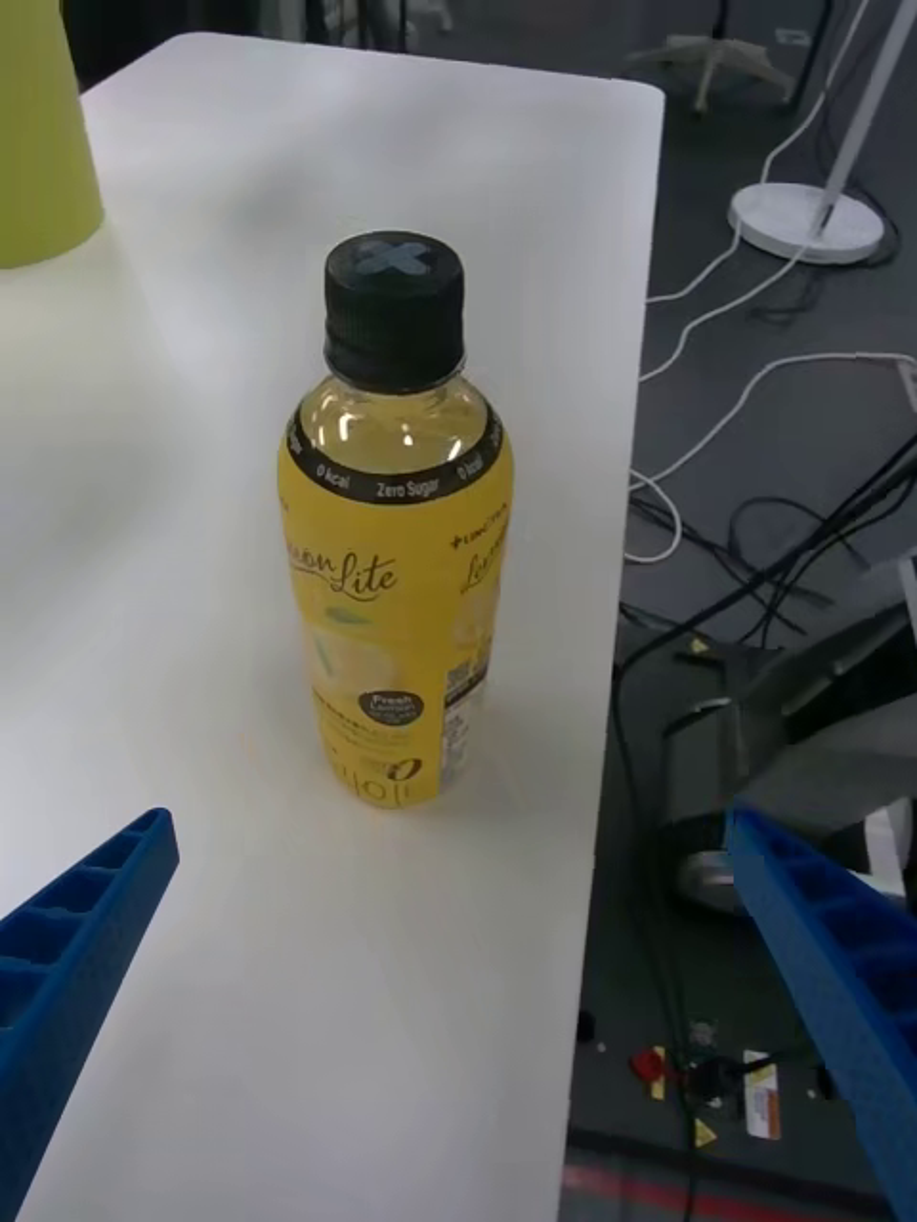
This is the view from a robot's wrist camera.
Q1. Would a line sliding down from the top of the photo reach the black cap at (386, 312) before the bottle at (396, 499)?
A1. yes

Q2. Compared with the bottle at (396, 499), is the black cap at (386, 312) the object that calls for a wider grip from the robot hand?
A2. no

